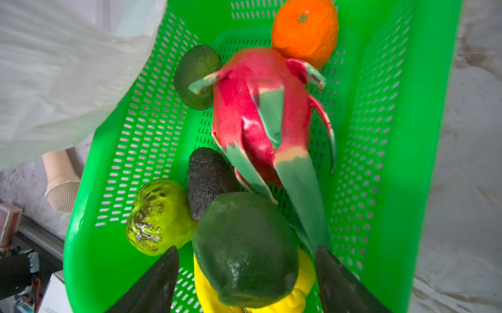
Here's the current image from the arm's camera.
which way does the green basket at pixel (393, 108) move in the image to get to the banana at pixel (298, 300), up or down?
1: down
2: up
1
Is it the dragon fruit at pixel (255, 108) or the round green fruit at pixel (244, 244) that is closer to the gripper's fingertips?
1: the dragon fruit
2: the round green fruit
2
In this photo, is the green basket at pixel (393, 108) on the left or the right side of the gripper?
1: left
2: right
2
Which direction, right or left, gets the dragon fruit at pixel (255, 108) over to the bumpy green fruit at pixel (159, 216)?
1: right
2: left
2
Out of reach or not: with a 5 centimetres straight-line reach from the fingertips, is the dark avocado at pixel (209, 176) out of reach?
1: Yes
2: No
1
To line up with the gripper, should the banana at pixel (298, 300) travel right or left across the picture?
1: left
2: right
1
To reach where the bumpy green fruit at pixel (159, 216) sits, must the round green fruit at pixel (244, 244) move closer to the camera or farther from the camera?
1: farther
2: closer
1
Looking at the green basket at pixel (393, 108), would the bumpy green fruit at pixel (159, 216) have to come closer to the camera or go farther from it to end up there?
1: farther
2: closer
2
